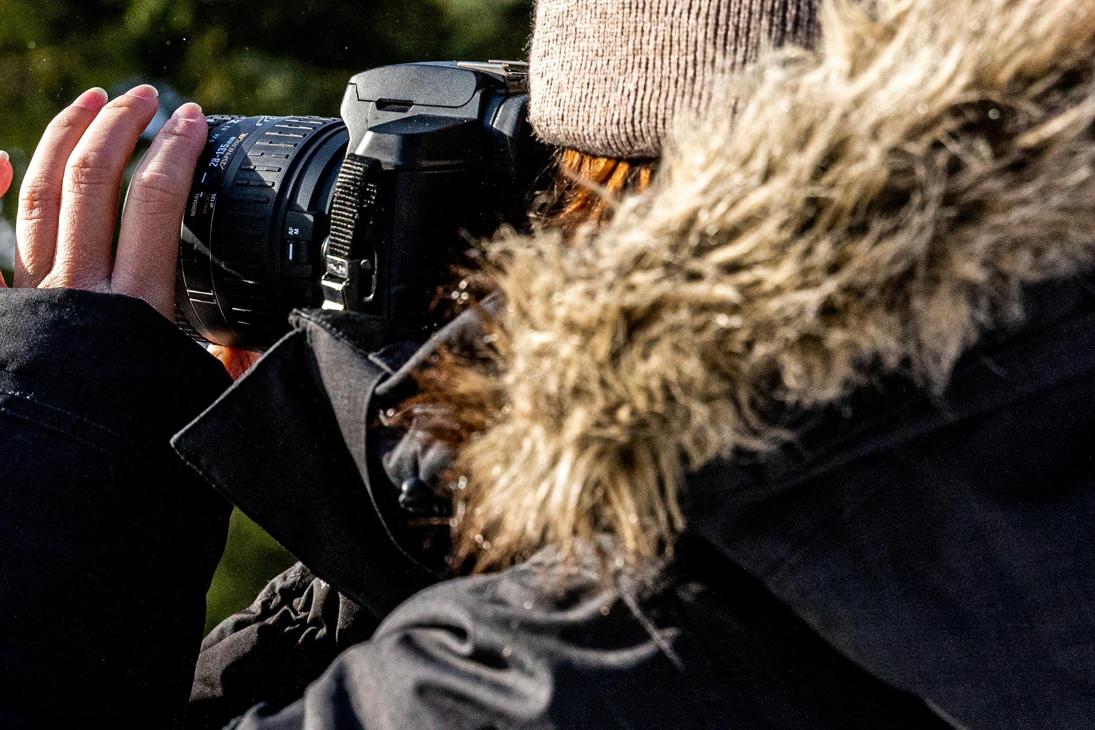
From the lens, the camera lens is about 79.3 cm away.
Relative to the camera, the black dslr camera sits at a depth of 75.3 cm.
